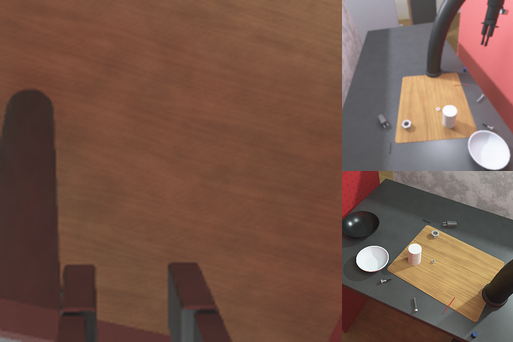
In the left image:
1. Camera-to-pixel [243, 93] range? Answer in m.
1.3
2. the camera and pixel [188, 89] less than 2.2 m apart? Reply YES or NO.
YES
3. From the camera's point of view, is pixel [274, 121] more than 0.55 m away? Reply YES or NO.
YES
